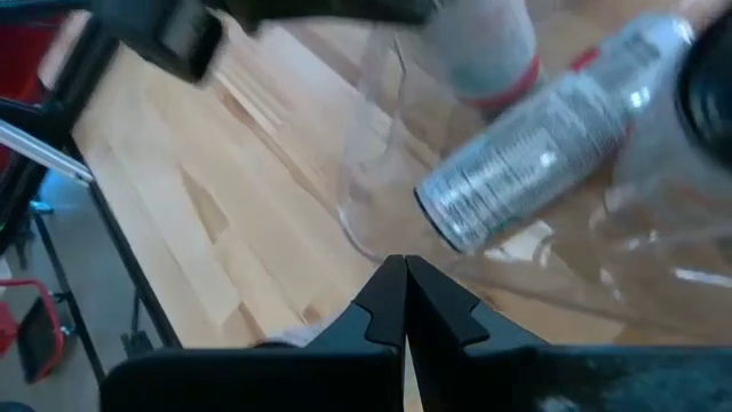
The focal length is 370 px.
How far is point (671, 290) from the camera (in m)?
0.211
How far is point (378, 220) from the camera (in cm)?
30.1
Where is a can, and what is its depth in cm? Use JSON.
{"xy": [550, 141], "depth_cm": 19.0}
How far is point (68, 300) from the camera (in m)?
2.034
